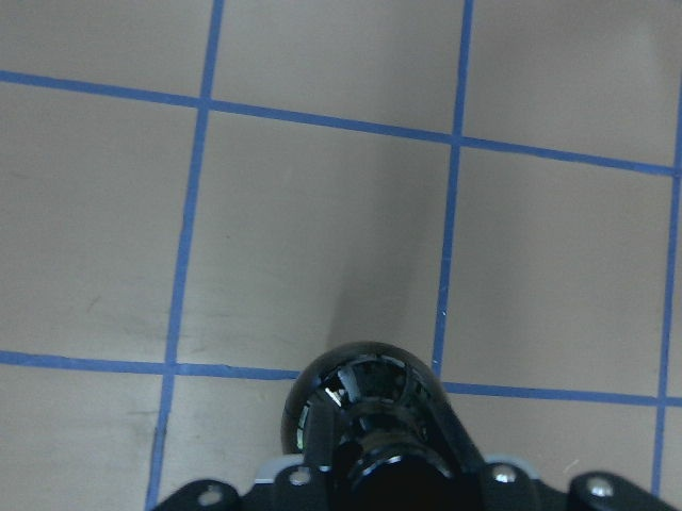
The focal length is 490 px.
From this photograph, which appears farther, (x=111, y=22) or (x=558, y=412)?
(x=558, y=412)

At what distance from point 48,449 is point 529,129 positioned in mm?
526

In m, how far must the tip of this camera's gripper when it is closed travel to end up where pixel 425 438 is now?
0.014

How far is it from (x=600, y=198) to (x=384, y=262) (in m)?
0.234

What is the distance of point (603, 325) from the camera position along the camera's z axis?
49.1 cm

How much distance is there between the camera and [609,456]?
0.484 m

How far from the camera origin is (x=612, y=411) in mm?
487

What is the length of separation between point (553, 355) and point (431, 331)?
0.126 meters

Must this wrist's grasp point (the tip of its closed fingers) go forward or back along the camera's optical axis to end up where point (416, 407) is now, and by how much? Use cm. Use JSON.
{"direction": "forward", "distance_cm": 2.6}

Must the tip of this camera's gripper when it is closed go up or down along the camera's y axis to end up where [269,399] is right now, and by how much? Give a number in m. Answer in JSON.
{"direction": "down", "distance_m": 0.071}

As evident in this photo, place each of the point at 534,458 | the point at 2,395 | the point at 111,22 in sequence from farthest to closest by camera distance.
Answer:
the point at 534,458
the point at 111,22
the point at 2,395

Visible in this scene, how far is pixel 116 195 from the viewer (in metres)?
0.430

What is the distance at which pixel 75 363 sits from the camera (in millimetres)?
418

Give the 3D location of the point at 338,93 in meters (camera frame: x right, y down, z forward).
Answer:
(-0.007, -0.153, 0.465)

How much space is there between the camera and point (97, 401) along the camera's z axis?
419 millimetres

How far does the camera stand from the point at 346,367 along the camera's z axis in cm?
21.6

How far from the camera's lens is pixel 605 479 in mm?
107

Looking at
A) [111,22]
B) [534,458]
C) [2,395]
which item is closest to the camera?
[2,395]

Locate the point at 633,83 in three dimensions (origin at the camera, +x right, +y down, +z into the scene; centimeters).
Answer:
(30.0, -17.9, 51.2)

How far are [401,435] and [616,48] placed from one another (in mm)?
524

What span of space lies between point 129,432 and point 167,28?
0.359 meters

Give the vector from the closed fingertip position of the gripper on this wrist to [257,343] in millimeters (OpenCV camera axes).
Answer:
(-91, 21, 280)

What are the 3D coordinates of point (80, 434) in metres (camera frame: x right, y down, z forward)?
(-0.224, 0.152, 0.415)

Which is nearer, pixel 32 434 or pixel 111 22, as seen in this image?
pixel 32 434

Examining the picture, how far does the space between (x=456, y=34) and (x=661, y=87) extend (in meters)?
0.229

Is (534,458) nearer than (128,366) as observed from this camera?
No

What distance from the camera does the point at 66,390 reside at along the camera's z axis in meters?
0.416
